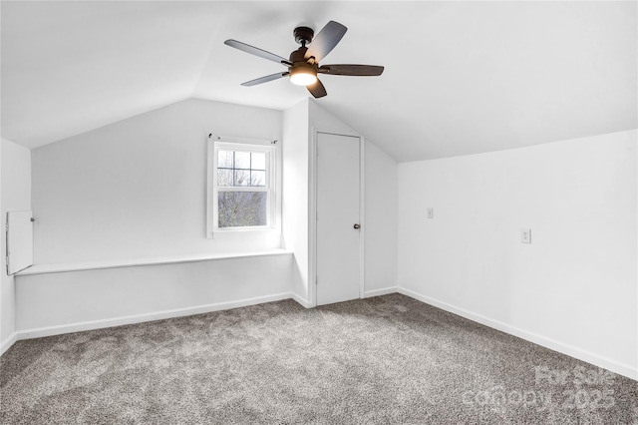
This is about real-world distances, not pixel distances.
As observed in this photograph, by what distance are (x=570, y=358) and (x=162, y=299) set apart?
3.71 m

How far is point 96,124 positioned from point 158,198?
0.93 metres

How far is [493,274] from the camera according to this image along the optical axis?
3.34 m

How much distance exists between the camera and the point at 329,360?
106 inches

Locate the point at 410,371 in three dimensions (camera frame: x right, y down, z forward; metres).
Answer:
(0.66, 1.15, 2.50)

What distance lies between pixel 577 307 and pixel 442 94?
201 cm

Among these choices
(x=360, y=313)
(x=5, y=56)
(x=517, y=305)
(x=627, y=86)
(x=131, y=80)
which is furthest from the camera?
(x=360, y=313)

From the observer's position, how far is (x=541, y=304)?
2932 millimetres

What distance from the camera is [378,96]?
3320 mm

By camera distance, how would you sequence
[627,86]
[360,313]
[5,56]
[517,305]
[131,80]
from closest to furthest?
[5,56]
[627,86]
[131,80]
[517,305]
[360,313]

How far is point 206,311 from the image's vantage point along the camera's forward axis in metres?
3.80

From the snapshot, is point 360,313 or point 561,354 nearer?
point 561,354

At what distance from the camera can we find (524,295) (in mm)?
3062

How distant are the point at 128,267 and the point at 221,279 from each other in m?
0.95

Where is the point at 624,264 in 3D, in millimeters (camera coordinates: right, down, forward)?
(2163, 371, 2434)

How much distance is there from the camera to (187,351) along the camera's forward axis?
9.31 ft

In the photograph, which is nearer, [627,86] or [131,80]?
[627,86]

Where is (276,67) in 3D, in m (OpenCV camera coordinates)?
(-0.37, -1.26, 2.98)

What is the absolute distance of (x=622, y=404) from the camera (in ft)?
6.83

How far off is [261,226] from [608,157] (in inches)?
138

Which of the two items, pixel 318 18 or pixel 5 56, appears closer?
pixel 5 56

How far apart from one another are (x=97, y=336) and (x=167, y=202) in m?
1.50

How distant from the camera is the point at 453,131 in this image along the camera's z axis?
3.32 meters
